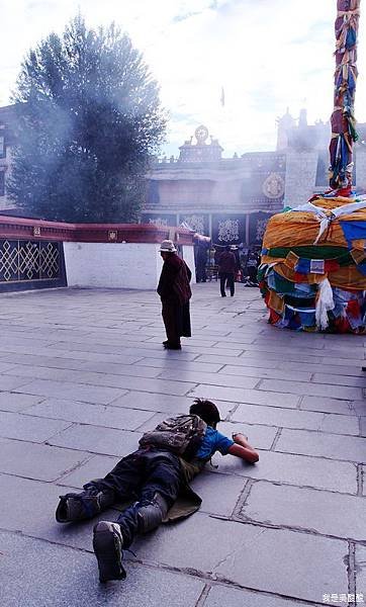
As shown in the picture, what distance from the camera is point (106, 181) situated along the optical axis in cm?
1994

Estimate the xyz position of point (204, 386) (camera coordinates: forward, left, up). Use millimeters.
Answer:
(4812, -208, -799)

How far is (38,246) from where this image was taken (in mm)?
15055

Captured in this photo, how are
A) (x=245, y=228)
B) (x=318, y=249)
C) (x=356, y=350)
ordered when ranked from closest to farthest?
(x=356, y=350)
(x=318, y=249)
(x=245, y=228)

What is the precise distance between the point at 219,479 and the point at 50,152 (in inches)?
746

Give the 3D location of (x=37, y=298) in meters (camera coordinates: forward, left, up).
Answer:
(12.93, 3.73, 0.12)

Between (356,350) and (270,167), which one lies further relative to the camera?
(270,167)

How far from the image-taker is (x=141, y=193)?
2172 centimetres

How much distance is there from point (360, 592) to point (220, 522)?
0.70 m

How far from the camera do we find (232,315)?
414 inches

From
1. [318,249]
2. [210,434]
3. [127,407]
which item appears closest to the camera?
[210,434]

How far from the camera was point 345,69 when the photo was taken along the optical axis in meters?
10.4

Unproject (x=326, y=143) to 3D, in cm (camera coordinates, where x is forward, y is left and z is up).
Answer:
(2775, -790, 885)

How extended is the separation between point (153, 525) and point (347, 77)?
10486 millimetres

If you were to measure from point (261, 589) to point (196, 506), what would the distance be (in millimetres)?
648

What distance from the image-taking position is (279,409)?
13.5ft

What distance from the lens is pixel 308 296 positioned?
842 cm

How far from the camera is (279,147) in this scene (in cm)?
3403

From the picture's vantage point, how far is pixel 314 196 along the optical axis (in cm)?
950

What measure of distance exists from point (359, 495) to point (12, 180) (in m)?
20.9

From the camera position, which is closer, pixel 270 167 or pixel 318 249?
pixel 318 249

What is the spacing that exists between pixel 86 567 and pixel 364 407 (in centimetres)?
293
